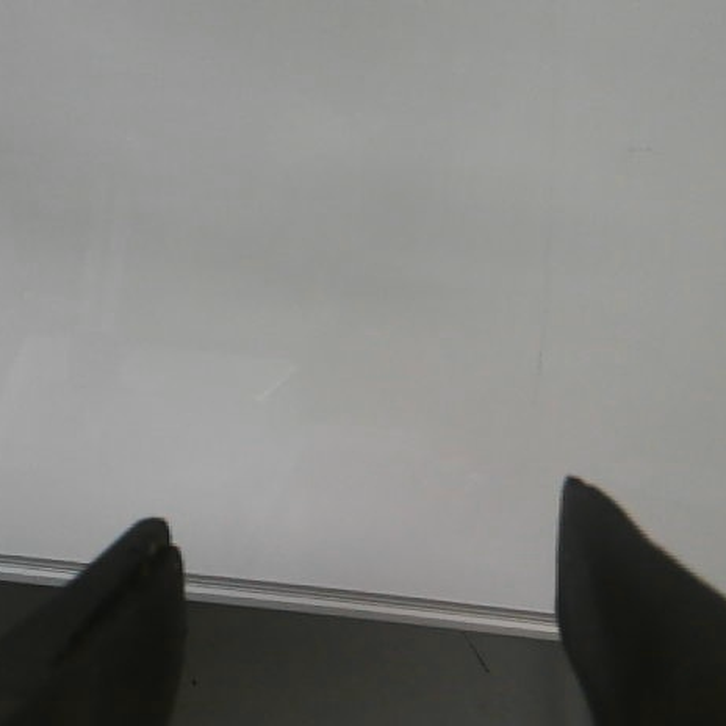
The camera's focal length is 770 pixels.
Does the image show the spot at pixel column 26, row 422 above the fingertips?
yes
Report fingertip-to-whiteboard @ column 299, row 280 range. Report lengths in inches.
around 8.7 in
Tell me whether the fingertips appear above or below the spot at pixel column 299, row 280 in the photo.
below
